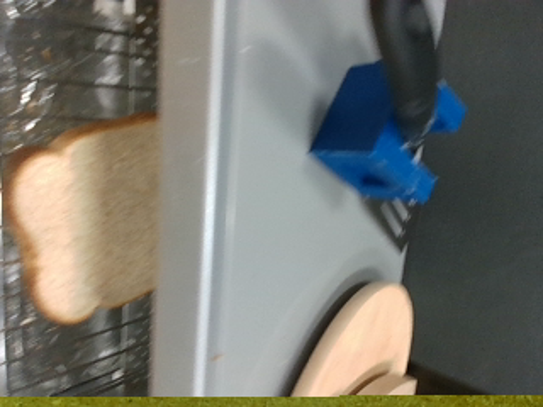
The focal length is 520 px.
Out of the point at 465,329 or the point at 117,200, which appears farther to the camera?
the point at 465,329

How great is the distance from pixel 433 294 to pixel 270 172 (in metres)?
0.33

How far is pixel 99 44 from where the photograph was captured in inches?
13.17

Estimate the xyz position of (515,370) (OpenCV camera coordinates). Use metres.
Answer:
(0.204, 0.147, 0.453)

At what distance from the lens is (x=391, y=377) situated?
0.966 ft

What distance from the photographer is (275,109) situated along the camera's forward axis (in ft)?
0.69

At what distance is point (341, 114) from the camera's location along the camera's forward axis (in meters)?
0.23

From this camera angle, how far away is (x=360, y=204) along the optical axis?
28.3 centimetres

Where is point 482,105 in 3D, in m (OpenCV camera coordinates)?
(0.176, -0.083, 0.452)

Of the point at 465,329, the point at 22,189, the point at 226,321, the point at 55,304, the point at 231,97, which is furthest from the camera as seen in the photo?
the point at 465,329

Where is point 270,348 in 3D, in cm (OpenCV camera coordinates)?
(-0.4, 6.9, 24.2)

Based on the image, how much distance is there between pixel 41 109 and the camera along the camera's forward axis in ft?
1.03

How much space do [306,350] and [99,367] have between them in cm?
19.3

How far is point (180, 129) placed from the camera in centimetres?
19.4

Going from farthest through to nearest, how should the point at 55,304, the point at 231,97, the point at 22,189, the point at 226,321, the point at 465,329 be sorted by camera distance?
the point at 465,329 > the point at 55,304 > the point at 22,189 > the point at 226,321 > the point at 231,97

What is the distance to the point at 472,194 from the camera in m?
0.46

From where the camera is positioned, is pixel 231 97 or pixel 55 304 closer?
pixel 231 97

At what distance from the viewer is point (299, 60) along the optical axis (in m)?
0.22

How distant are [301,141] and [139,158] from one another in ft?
0.33

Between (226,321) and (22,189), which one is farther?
(22,189)

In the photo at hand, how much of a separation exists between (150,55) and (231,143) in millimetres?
191

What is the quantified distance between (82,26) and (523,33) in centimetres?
33.8

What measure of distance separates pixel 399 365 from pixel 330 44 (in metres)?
0.20
